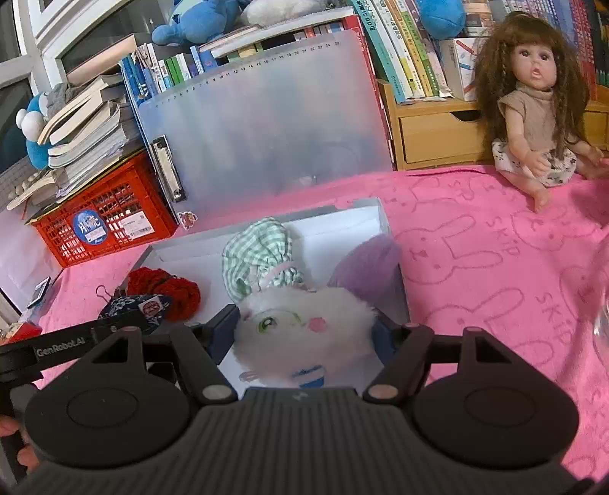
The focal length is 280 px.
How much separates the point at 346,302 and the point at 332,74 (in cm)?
30.6

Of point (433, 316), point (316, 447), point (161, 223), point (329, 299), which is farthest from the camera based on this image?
point (161, 223)

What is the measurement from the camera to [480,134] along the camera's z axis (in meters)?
0.335

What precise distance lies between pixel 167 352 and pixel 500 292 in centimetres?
23.3

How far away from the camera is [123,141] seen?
1.114ft

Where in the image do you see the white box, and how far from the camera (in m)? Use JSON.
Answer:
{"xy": [384, 221], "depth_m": 0.259}

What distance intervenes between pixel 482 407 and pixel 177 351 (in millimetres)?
81

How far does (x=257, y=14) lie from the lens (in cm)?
31.6

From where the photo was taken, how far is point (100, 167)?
348mm

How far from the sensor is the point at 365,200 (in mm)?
291

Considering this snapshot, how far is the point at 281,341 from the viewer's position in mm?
117

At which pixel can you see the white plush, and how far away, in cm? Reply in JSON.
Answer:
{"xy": [304, 328], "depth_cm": 12.0}

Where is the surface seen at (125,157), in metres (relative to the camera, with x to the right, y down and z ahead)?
(-0.264, -0.128, 0.354)

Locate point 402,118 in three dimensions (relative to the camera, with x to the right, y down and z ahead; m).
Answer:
(0.140, -0.174, 0.350)

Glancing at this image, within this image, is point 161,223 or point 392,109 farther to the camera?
point 161,223

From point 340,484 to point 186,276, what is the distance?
31.9 centimetres

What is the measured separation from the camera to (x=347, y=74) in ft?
1.029

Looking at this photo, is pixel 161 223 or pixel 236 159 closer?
pixel 236 159

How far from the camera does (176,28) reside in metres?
0.317
